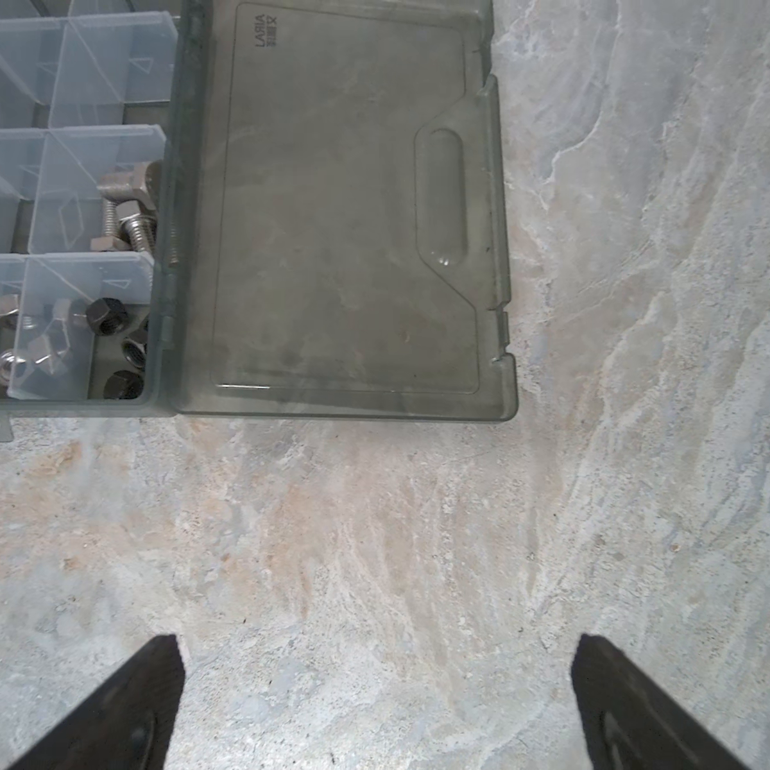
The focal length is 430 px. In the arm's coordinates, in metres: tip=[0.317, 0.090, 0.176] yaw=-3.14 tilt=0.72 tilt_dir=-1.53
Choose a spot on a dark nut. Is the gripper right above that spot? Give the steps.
Dark nut: pixel (107, 311)
Where the gripper would land: (380, 578)
Offset right in the image ~ -0.166 m
Offset up in the image ~ 0.148 m
Image right, in the arm's axes = (cos(yaw), sin(yaw)) = (cos(-3.14), sin(-3.14)) = (-1.000, -0.002)
Image up, in the arm's axes = (-sin(yaw), cos(yaw)) = (0.002, -1.000)
Move = offset right * image right + offset up * image up = -0.166 * (-1.000, -0.002) + 0.148 * (0.002, -1.000) = (0.166, -0.148) m
Target = tip + move = (0.317, 0.090) + (0.166, -0.148) = (0.483, -0.058) m
Distance to move = sqrt(0.166**2 + (-0.148)**2) = 0.222 m
Lined up (within 0.02 m)? 0.222 >= 0.02, so no
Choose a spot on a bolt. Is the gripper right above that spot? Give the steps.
Bolt: pixel (136, 222)
Where the gripper would land: (380, 578)
Offset right in the image ~ -0.153 m
Offset up in the image ~ 0.203 m
Image right, in the arm's axes = (cos(yaw), sin(yaw)) = (cos(-3.14), sin(-3.14)) = (-1.000, -0.002)
Image up, in the arm's axes = (-sin(yaw), cos(yaw)) = (0.002, -1.000)
Move = offset right * image right + offset up * image up = -0.153 * (-1.000, -0.002) + 0.203 * (0.002, -1.000) = (0.153, -0.203) m
Target = tip + move = (0.317, 0.090) + (0.153, -0.203) = (0.470, -0.113) m
Distance to move = sqrt(0.153**2 + (-0.203)**2) = 0.254 m
Lined up (within 0.02 m)? 0.254 >= 0.02, so no
